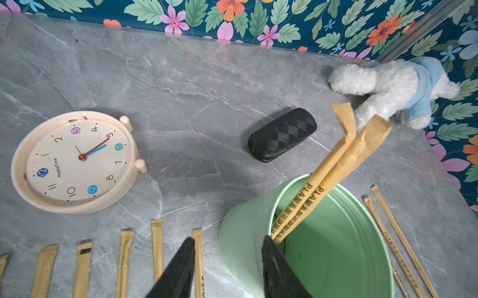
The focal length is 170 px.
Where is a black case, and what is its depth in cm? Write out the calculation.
Pixel: (289, 129)
Endpoints: (273, 120), (290, 148)
Size in the image = √((290 - 273)² + (148 - 120)²) = 33 px
Physical size ≈ 5.8 cm
Distance = focal length · physical size / size in the image = 170 · 5.8 / 33 = 29.9 cm
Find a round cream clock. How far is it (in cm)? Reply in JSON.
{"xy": [77, 166], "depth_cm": 20.8}
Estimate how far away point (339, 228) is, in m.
0.156
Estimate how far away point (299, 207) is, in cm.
13.1
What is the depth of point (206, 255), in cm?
23.1
